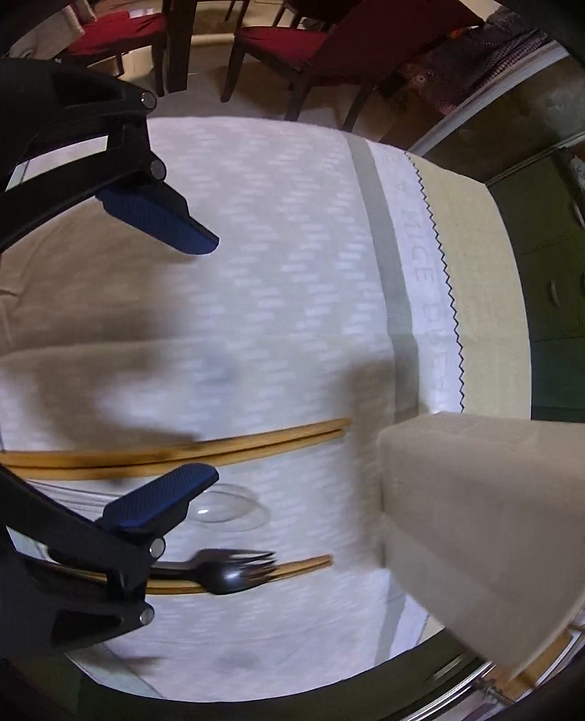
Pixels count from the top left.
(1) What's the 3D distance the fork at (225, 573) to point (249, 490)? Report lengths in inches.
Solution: 2.3 inches
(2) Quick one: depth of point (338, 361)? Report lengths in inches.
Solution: 6.4 inches
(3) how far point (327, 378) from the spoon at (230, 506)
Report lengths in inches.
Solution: 3.7 inches
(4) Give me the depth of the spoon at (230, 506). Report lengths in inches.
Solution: 5.5 inches
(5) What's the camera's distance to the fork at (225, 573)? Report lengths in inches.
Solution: 4.9 inches
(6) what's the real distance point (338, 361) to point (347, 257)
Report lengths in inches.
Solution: 2.7 inches
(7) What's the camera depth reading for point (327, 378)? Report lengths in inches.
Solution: 6.3 inches
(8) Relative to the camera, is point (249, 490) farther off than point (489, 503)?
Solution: yes
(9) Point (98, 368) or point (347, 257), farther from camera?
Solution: point (347, 257)
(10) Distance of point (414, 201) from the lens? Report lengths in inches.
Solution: 7.6 inches
